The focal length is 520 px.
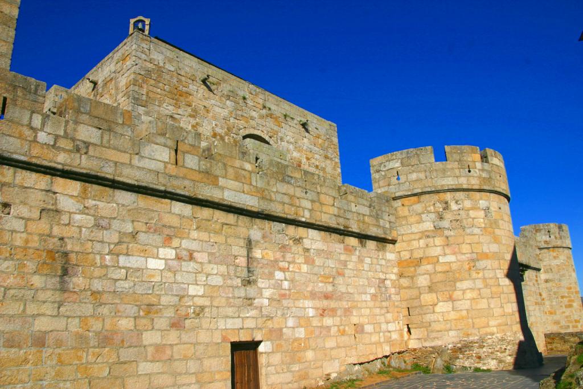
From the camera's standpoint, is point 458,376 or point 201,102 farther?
point 201,102

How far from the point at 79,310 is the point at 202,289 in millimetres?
1706

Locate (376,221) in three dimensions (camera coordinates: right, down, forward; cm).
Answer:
(174, 55, 1078)

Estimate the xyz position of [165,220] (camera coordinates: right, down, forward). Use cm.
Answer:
(-165, 34, 682)

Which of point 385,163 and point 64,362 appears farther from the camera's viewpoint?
point 385,163

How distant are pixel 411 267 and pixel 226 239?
4.97m

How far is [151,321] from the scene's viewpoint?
632 cm

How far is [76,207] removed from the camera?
235 inches

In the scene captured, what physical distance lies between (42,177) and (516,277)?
9.38 metres

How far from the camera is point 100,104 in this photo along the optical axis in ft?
21.4

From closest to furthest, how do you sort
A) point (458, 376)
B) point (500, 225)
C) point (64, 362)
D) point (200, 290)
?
1. point (64, 362)
2. point (200, 290)
3. point (458, 376)
4. point (500, 225)

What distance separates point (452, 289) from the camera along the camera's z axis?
1048 cm

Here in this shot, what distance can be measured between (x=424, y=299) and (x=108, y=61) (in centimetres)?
849

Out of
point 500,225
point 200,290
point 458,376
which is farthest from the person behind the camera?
point 500,225

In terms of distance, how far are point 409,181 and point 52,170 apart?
768cm

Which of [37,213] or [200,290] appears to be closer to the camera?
[37,213]

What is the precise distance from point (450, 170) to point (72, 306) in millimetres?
8227

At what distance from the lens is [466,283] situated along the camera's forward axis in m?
10.4

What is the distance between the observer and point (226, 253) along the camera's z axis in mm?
7457

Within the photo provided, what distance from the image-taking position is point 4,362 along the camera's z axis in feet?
16.5

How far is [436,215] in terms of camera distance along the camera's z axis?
36.3ft

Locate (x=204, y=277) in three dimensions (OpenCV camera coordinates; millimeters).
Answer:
(-1173, 1116, 7062)

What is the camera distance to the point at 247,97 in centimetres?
1321
